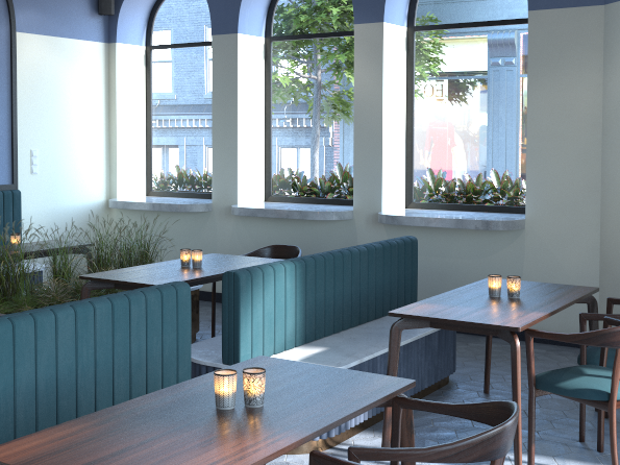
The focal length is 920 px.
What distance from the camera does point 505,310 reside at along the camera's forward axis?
4914 millimetres

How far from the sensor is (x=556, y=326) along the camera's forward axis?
7566 millimetres

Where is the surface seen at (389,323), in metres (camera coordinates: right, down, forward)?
(0.51, 0.59, 6.07)

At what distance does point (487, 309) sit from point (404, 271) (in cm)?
163

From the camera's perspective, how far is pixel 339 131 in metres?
9.01

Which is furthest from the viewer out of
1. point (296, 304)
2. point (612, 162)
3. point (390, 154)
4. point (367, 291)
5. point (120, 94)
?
point (120, 94)

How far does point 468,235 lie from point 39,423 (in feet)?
16.0

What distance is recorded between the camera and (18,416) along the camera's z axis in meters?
3.60

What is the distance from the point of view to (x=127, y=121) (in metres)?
10.0

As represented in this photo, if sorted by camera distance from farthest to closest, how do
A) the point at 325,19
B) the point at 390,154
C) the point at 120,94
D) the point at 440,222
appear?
the point at 120,94 → the point at 325,19 → the point at 390,154 → the point at 440,222

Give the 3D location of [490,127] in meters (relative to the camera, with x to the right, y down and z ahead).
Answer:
(1.59, -0.93, 8.22)

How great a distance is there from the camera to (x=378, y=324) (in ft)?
19.8

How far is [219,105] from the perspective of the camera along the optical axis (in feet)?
29.9

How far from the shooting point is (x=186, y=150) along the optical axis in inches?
395

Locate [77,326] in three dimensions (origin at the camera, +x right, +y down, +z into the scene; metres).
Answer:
(-0.97, 0.39, 3.85)

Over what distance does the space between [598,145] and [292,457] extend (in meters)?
3.82

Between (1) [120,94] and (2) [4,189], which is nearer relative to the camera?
(2) [4,189]

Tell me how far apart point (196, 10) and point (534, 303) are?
5.97 meters

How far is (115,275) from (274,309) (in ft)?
4.53

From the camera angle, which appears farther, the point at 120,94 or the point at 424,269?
the point at 120,94

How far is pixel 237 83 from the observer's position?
900 centimetres

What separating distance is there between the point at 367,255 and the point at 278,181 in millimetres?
3529

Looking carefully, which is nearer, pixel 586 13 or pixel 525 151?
pixel 586 13
